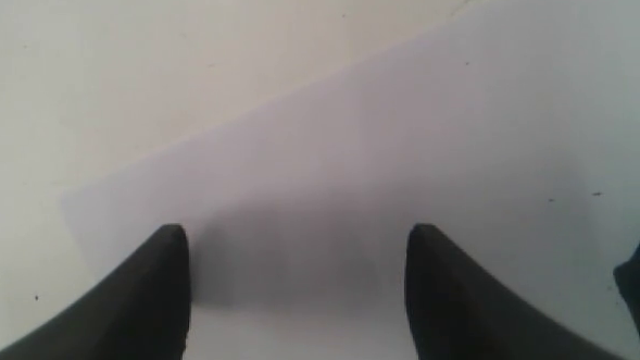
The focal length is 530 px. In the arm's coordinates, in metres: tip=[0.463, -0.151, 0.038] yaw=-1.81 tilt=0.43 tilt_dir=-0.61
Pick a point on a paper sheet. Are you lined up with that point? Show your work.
Paper sheet: pixel (379, 134)
Going straight down, the gripper lands at: (289, 252)
Gap right in the picture ≈ 0.023 m
Gap up in the picture ≈ 0.029 m
Picture right, in the arm's axes = (cos(yaw), sin(yaw)) = (cos(-1.81), sin(-1.81)) = (-0.237, -0.972)
Picture up, in the arm's axes = (-sin(yaw), cos(yaw)) = (0.972, -0.237)
Move = gap right × picture right + gap up × picture up = 0.023 × (-0.237, -0.972) + 0.029 × (0.972, -0.237) = (0.023, -0.029) m
Target = tip + move = (0.463, -0.151) + (0.023, -0.029) = (0.486, -0.180) m
Length of the move = √(0.023² + (-0.029)²) = 0.037 m
Lined up (within 0.02 m)? 0.037 ≥ 0.02, so no
